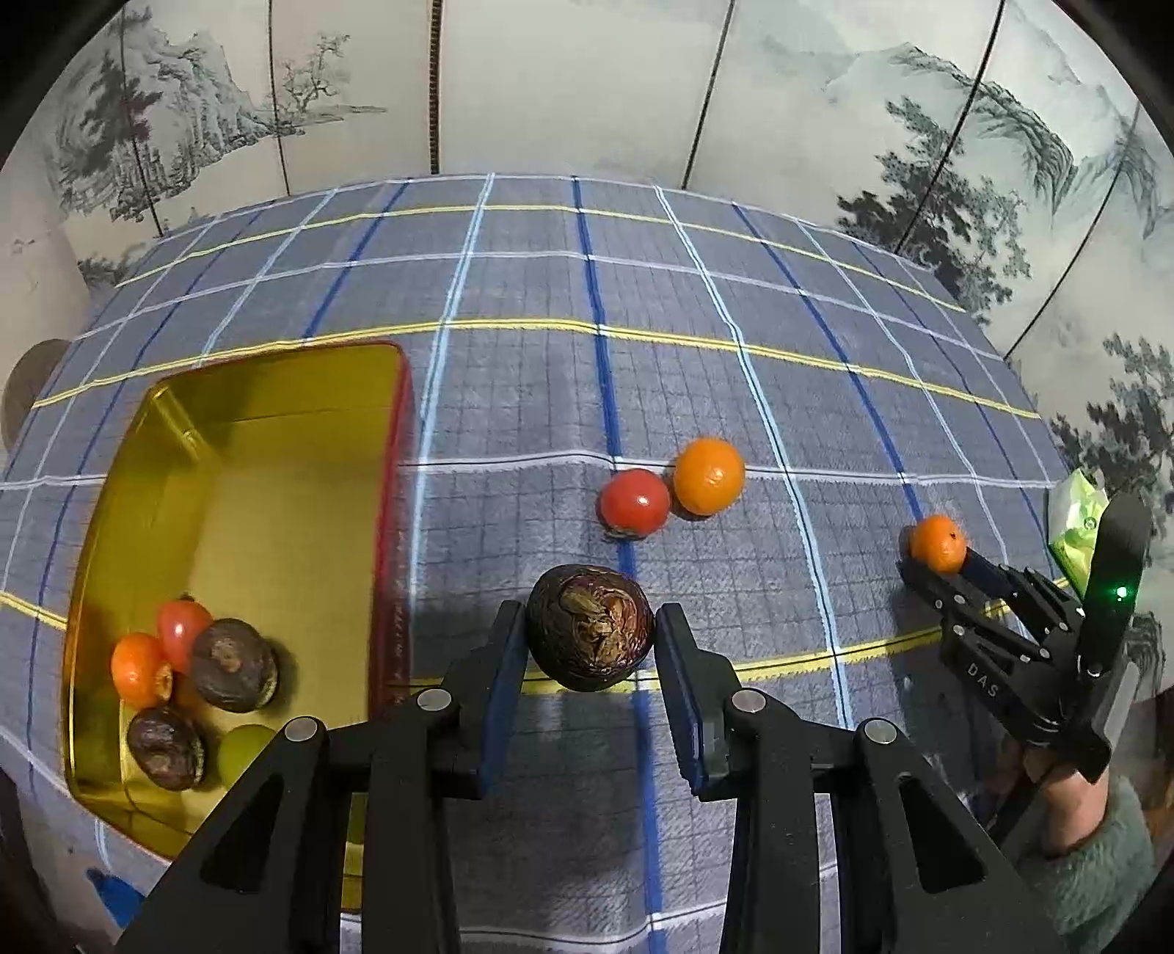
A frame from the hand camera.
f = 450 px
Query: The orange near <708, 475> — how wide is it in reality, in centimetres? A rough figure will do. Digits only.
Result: 4
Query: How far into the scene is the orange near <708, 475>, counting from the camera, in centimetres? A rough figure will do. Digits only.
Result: 20
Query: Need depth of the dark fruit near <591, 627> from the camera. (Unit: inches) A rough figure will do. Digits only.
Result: 4
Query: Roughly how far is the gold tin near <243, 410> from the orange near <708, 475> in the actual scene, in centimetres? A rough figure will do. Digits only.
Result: 26
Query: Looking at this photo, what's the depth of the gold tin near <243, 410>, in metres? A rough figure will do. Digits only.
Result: 0.20
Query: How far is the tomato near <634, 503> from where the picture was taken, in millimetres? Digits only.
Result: 191
